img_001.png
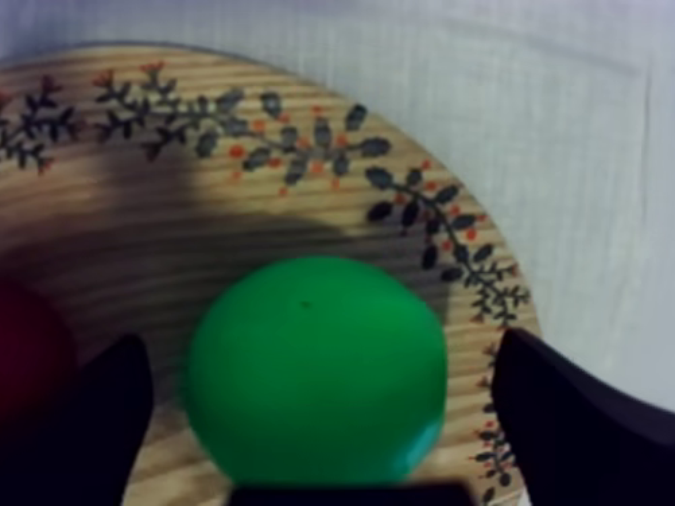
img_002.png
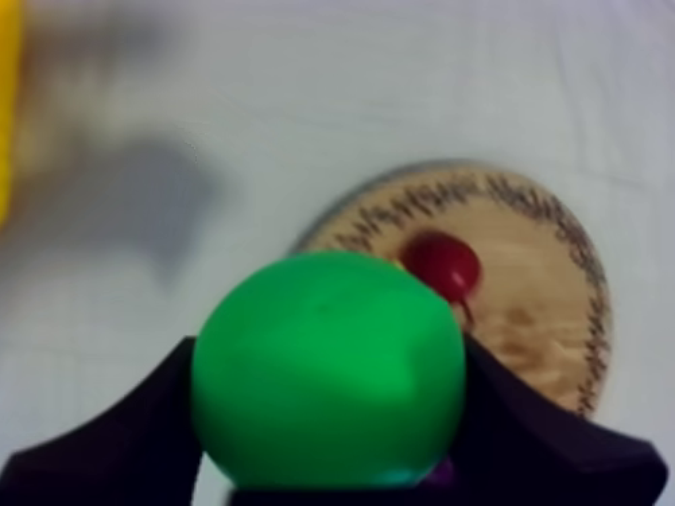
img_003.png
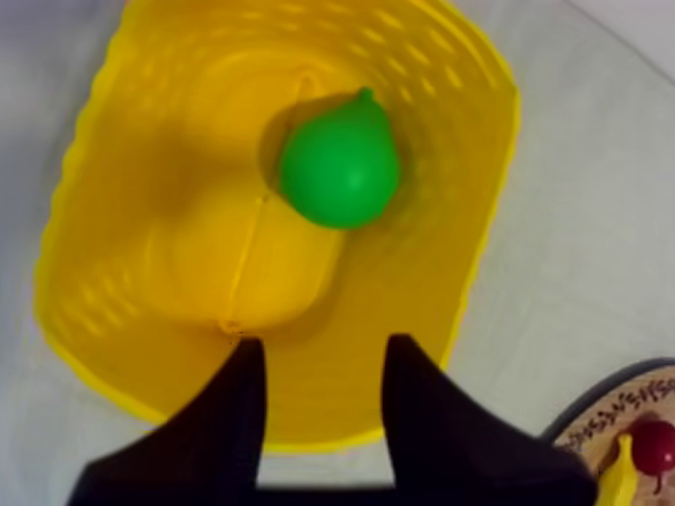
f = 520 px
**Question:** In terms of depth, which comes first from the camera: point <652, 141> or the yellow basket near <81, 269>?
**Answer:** The yellow basket near <81, 269>.

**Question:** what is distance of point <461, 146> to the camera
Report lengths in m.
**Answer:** 0.26 meters.

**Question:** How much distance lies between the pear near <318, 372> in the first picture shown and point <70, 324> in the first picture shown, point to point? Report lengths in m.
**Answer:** 0.08 meters.

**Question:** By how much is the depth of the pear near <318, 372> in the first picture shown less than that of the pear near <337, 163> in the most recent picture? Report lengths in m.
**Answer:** 0.16 meters.

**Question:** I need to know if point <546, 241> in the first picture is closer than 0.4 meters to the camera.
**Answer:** Yep.

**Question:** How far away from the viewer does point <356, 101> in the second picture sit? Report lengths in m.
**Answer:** 0.38 meters.

